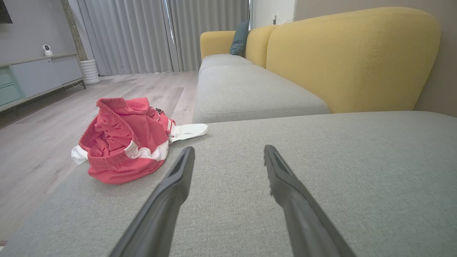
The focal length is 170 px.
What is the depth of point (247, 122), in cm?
48.0
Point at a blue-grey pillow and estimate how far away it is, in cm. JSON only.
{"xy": [240, 38], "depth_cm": 226.4}
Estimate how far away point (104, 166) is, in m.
0.266
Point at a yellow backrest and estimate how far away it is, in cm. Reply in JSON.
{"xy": [357, 55], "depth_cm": 60.4}
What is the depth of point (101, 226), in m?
0.223
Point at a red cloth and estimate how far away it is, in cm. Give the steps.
Pixel: (124, 139)
Edges: (90, 124), (165, 158)
Span in the image = √((165 − 90)² + (158 − 124)²) = 82 px
Actual span ≈ 15.5 cm
Distance = focal length × actual span ÷ span in the image = 170 × 15.5 ÷ 82 = 32.1 cm
